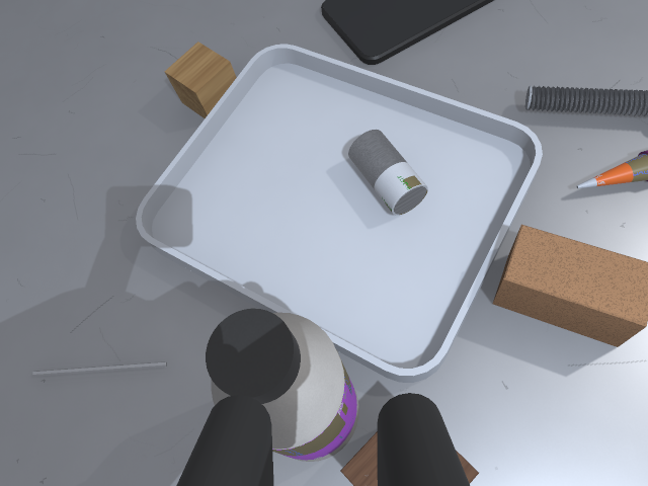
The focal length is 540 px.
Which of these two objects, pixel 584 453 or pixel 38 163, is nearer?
pixel 584 453

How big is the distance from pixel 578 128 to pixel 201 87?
0.814 feet

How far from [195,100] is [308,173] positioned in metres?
0.096

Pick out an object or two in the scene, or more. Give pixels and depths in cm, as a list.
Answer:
- tray (327, 222): 33.9 cm
- bolt (587, 100): 33.4 cm
- battery (387, 172): 31.9 cm
- block (200, 78): 36.5 cm
- bottle (286, 380): 17.6 cm
- box (575, 287): 26.3 cm

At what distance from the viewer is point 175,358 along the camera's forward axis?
12.49 inches

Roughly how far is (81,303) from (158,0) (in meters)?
0.269

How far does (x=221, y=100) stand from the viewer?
37.4 centimetres

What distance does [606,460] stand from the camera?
0.868ft

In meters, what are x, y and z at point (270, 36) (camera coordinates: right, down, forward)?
(-0.041, -0.160, 0.419)

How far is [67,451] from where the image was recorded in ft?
0.993

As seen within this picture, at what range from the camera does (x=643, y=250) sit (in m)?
0.307

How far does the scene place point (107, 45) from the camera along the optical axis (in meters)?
0.440

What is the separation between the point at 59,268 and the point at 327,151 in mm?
194

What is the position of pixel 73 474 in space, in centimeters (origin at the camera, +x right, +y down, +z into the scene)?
(-13.8, 12.7, 29.7)

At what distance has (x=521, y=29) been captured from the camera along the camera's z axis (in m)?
0.388

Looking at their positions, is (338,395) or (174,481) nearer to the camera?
(338,395)

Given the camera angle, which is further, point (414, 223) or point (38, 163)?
point (38, 163)

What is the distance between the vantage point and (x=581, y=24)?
0.382 meters
